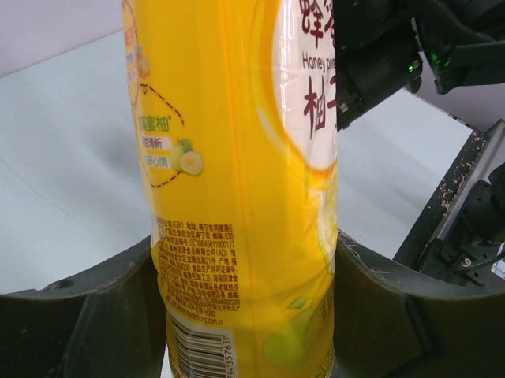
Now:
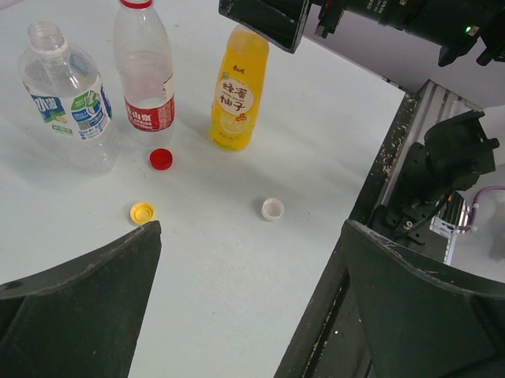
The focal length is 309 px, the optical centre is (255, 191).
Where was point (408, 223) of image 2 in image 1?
[466, 260]
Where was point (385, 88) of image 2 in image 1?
[450, 124]
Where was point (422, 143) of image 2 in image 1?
[488, 182]
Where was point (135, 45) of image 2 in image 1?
hidden
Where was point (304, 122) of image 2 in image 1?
[362, 149]
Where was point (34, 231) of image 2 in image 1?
[108, 215]
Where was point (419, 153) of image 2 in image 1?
[484, 191]
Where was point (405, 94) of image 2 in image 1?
[472, 131]
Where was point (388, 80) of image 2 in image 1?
[454, 117]
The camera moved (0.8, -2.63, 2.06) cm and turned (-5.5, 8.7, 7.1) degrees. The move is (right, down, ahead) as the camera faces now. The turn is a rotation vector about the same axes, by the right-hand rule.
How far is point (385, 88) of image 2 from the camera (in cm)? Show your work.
In image 1: (450, 124)
Lens distortion: small
Without the rotation = (450, 124) rotated by (5.5, -8.7, -7.1) degrees = (383, 79)
Parallax in y = 79 - 88 = -9 px, too small to triangulate
Depth ~ 64.6 cm
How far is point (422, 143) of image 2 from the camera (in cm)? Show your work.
In image 1: (488, 182)
Lens distortion: small
Without the rotation = (488, 182) rotated by (5.5, -8.7, -7.1) degrees = (419, 131)
Parallax in y = 131 - 143 = -12 px
Pixels from centre = 131 - 191 = -60 px
Depth = (focal length * move down - pixels from centre * move ahead) / parallax = (309 * (-2.63) - (-60) * 2.06) / (-12) = (-812.67 - (-123.6)) / (-12) = -689.07 / (-12) = 57.4 cm
